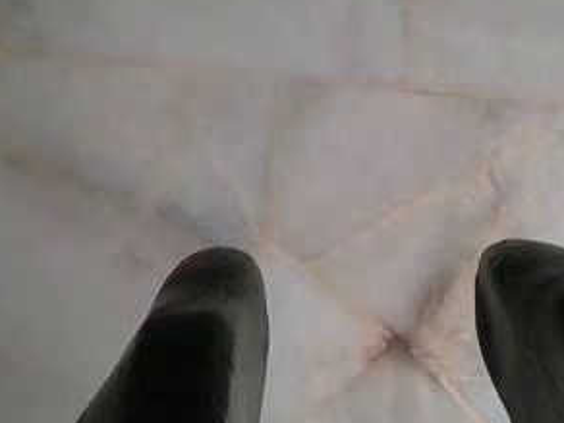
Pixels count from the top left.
What's the depth to point (41, 234) (centimeters)? Answer in JSON.
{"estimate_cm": 65.0}
please estimate depth for point (402, 20)
(in centimeters) Answer in JSON.
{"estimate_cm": 67.7}
Please give distance of point (402, 20) from point (41, 234). (in centimeters) Answer in JSON.
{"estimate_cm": 35.7}
What depth does the camera see point (514, 0) at (centimeters)? Answer in JSON.
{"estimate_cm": 68.3}
How long would a straight line from point (514, 0) to point (68, 111) be (centimeters)? Answer in JSON.
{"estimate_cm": 39.9}
How far from point (445, 414) is point (41, 219) (centimeters)? Answer in JSON.
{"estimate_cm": 36.7}
